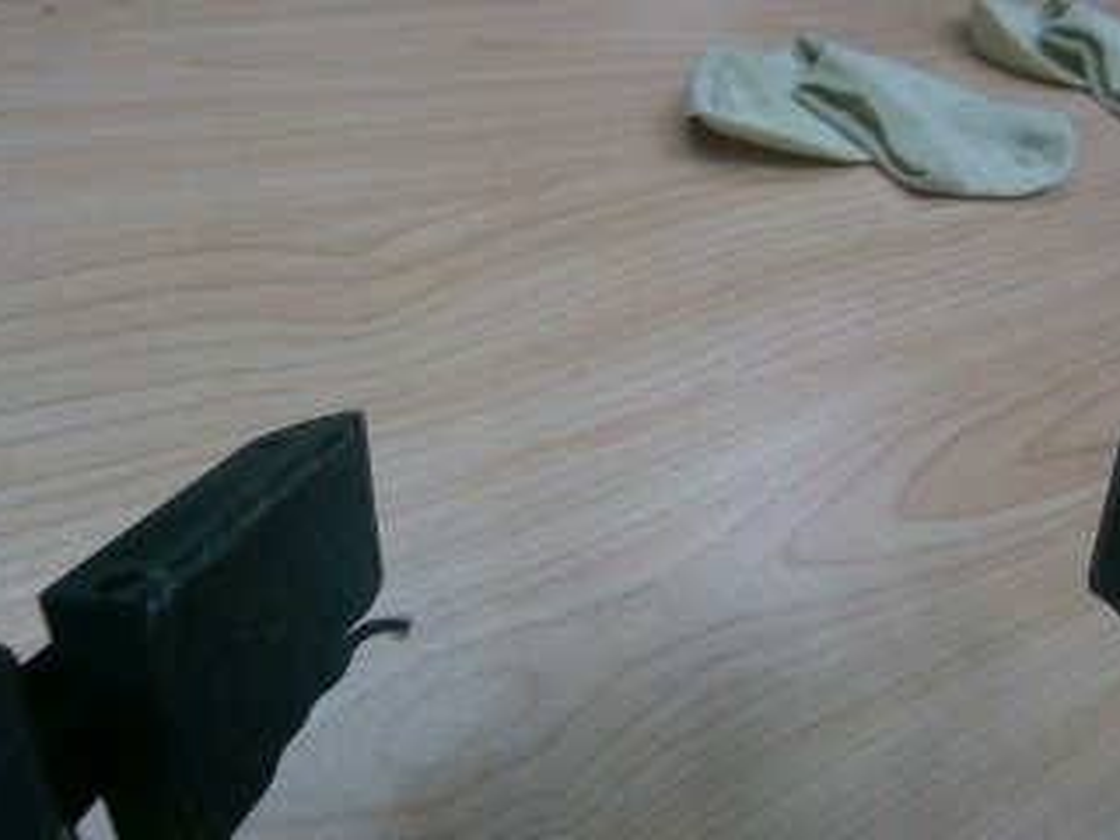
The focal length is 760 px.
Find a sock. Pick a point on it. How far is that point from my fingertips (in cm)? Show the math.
Where the fingertips would meet: at (734, 464), depth: about 11.2 cm
Sock: at (957, 145), depth: about 26.1 cm
Ahead = object depth - fingertip depth = 26.1 - 11.2 = 14.9 cm
Right of the fingertips: about 9.2 cm
Down from the fingertips: about -10.1 cm
Total distance = sqrt(ahead^2 + right^2 + down^2) = sqrt(14.9^2 + 9.2^2 + (-10.1)^2) = 20.2 cm
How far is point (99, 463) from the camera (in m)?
0.139
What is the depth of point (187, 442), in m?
0.144
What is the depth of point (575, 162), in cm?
23.1
